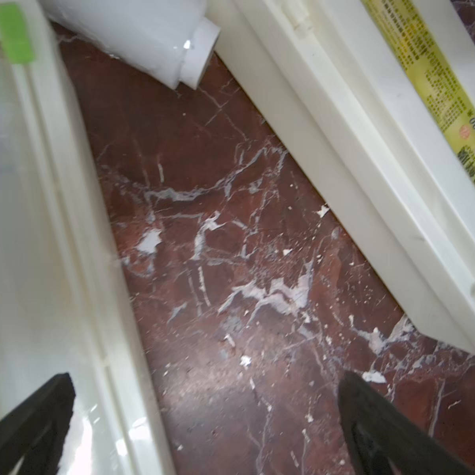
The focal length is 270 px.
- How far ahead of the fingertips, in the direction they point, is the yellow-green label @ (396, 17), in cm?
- The gripper's remaining advance to be level with the yellow-green label @ (396, 17) is 12.5 cm.
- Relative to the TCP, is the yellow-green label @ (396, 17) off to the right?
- yes
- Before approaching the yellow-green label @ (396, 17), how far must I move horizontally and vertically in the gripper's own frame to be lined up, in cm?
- The in-plane displacement from the gripper axis to the yellow-green label @ (396, 17) amounts to 11.0 cm to the right and 12.4 cm up.
